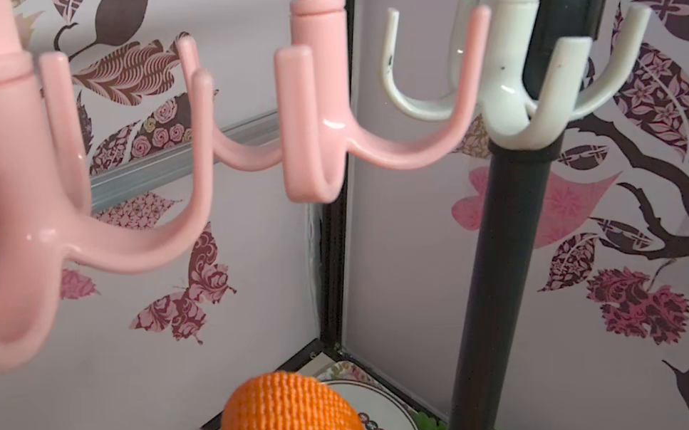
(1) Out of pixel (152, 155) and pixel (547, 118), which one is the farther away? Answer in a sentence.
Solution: Between pixel (547, 118) and pixel (152, 155), the one that lies farther from the camera is pixel (152, 155).
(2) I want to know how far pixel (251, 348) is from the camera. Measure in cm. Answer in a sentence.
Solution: The estimated depth of pixel (251, 348) from the camera is 82.3 centimetres.
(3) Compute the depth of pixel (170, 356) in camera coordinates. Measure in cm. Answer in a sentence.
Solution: Pixel (170, 356) lies at roughly 67.9 centimetres from the camera.
